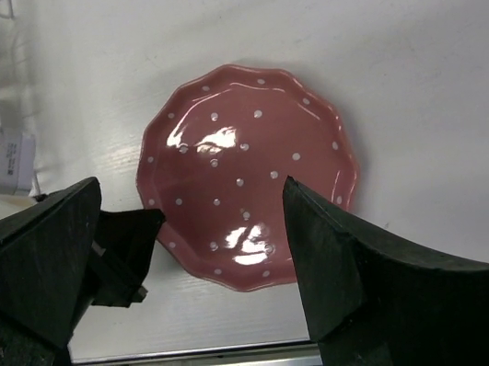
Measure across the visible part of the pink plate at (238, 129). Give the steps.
Physical size ≈ 19.2 cm
Edges: (179, 261), (305, 88)
Size in the image = sqrt((305 - 179)^2 + (261 - 88)^2) = 214 px
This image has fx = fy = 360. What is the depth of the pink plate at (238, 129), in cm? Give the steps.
Distance = focal length * physical size / size in the image = 360 * 19.2 / 214 = 32.3 cm
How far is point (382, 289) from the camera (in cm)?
6.6
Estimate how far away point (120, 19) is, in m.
0.388
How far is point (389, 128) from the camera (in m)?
0.299
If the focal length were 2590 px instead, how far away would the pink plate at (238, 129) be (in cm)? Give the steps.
Distance = focal length * physical size / size in the image = 2590 * 19.2 / 214 = 232.4 cm
